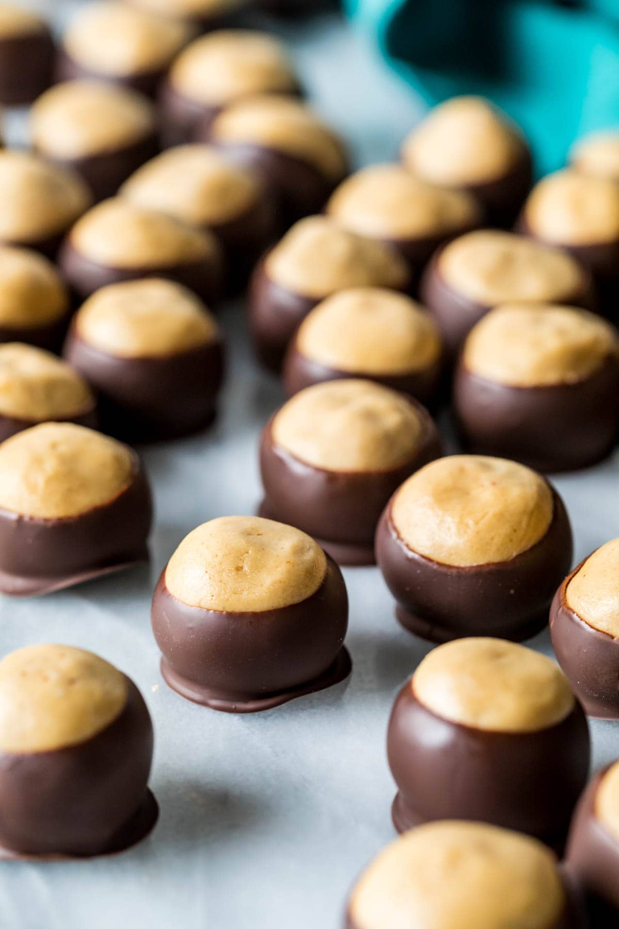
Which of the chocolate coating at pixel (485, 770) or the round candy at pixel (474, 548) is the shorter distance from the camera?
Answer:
That's the chocolate coating.
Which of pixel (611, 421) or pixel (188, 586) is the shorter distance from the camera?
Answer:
That's pixel (188, 586).
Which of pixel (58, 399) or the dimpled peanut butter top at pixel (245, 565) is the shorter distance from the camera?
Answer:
That's the dimpled peanut butter top at pixel (245, 565).
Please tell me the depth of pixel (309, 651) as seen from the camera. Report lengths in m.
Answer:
Estimated at 0.273 meters.
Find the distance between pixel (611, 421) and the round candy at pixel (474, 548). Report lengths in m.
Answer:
0.065 meters or so.
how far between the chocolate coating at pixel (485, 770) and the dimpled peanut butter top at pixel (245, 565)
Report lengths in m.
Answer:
Estimated: 0.053 meters.
